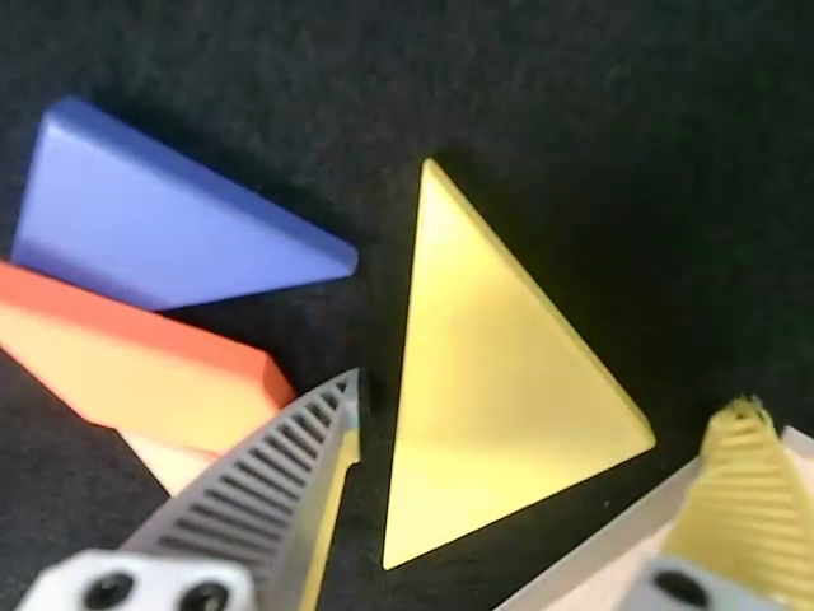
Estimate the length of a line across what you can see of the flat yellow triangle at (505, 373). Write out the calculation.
True size ≈ 3.9 cm
Edge pixels: (403, 363), (619, 385)
Size in the image = √((619 − 403)² + (385 − 363)²) = 217 px
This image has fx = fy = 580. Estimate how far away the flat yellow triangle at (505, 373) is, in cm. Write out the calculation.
Distance = focal length × true size / size in the image = 580 × 3.9 / 217 = 10.4 cm
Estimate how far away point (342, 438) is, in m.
0.108
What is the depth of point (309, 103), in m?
0.084
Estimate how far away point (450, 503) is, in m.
0.126
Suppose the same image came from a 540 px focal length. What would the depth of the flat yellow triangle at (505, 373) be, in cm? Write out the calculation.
Distance = focal length × true size / size in the image = 540 × 3.9 / 217 = 9.7 cm
